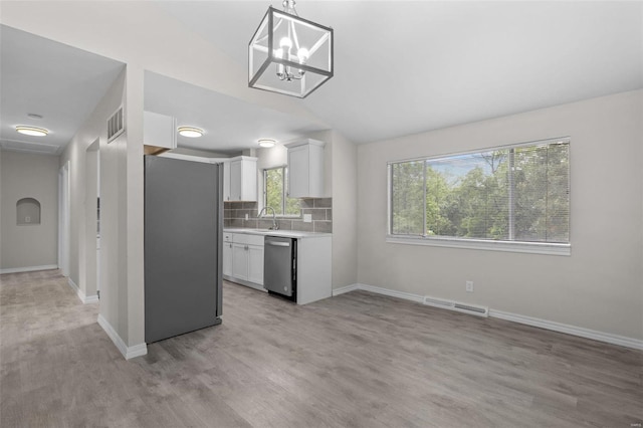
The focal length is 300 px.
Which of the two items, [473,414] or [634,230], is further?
[634,230]

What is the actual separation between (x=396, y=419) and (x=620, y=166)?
2.93 meters

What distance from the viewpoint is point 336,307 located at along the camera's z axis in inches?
151

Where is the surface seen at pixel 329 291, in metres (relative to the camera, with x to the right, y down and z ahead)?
(0.11, 1.12, 4.32)

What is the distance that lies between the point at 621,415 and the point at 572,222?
1.74 meters

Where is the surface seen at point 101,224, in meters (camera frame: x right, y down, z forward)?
(-2.23, 0.11, 3.07)

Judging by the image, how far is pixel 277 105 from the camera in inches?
145

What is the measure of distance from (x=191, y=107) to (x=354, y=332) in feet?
10.1

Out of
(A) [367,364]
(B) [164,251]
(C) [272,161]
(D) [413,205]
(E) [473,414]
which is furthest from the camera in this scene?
(C) [272,161]

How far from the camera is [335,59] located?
303 centimetres

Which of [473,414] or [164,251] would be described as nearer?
[473,414]

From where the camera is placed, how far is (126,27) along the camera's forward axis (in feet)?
8.18

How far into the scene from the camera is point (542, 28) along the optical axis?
7.50ft

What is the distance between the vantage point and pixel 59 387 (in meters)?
2.07

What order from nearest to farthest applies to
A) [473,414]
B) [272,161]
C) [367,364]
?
1. [473,414]
2. [367,364]
3. [272,161]

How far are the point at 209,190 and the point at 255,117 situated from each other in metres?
1.25

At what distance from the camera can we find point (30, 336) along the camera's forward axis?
2910 millimetres

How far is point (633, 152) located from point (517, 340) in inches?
76.7

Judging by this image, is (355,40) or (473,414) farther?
(355,40)

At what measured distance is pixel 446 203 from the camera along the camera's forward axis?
3.90 m

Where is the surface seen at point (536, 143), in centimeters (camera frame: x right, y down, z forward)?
(224, -74, 316)

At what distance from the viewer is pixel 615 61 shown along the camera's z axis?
243 cm

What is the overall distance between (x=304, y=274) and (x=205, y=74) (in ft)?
8.48
